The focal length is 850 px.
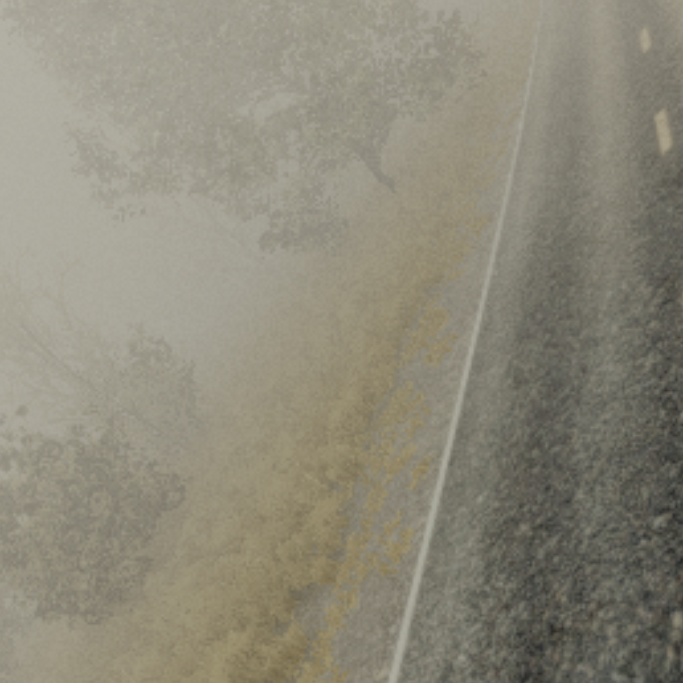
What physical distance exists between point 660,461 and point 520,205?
925cm

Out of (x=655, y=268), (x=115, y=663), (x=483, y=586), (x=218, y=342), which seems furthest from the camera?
(x=218, y=342)

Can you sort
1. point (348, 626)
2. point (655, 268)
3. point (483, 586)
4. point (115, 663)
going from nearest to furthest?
point (483, 586) → point (655, 268) → point (348, 626) → point (115, 663)

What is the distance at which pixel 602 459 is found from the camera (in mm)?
6624

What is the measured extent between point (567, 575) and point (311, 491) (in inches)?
306

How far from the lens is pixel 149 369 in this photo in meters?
28.2

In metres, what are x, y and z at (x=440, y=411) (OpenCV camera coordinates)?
(1.41, 0.97, 11.39)

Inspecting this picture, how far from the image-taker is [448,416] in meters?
11.0

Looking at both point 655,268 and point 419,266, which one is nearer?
point 655,268

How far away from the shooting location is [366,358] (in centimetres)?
1572

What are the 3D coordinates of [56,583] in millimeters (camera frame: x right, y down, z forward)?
(-5697, 5058, 18669)

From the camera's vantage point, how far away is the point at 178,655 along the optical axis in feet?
44.7

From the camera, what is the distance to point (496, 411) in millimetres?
9279

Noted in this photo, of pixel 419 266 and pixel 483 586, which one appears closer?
pixel 483 586

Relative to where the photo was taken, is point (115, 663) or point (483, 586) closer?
point (483, 586)

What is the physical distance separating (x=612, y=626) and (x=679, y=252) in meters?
4.13

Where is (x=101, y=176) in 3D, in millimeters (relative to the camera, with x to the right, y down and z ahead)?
(-6722, -4791, 26414)

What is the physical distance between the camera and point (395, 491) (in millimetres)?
10898

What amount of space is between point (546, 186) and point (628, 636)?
9.94m

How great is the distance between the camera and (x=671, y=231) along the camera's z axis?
8.37 meters

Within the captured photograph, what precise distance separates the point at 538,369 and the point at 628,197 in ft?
9.01

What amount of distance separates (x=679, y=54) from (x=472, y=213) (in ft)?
21.3

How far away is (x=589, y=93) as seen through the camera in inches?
610
